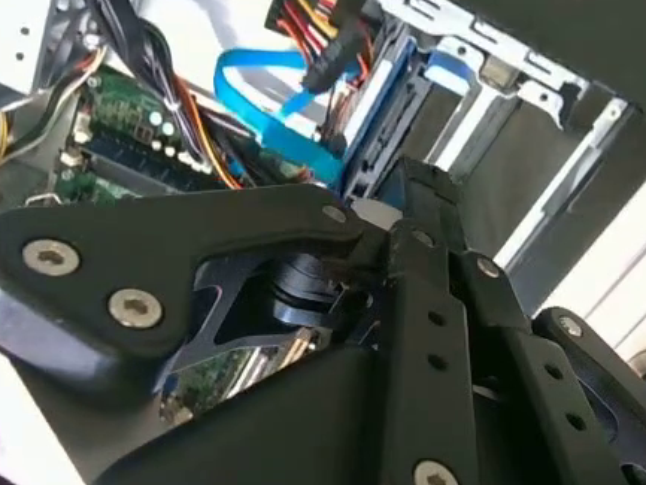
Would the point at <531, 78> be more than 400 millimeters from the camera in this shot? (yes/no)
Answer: no
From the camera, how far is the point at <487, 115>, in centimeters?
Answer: Maybe 37.4 centimeters.
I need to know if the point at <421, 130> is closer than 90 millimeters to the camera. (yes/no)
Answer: no
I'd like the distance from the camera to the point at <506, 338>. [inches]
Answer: Its depth is about 4.1 inches.
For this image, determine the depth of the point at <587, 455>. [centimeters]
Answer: Depth: 7.9 centimeters.
